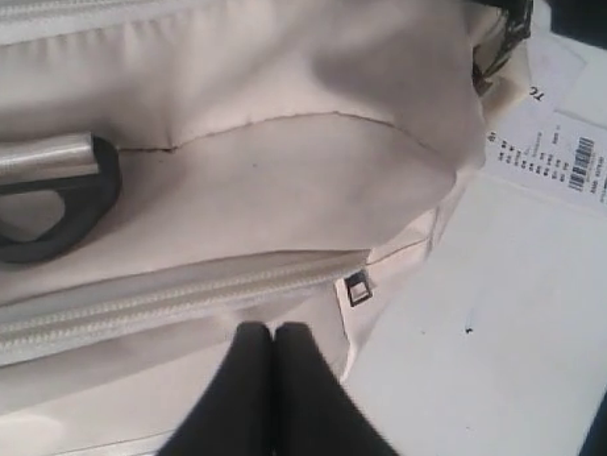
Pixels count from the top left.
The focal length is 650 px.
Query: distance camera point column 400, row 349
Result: Approx. 34.6 cm.
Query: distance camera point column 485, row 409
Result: Approx. 34.6 cm.
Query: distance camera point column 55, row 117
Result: Approx. 18.0 cm.
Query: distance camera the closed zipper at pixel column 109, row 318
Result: Approx. 17.2 cm.
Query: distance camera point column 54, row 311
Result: Approx. 17.0 cm.
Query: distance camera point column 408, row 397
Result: Approx. 34.4 cm.
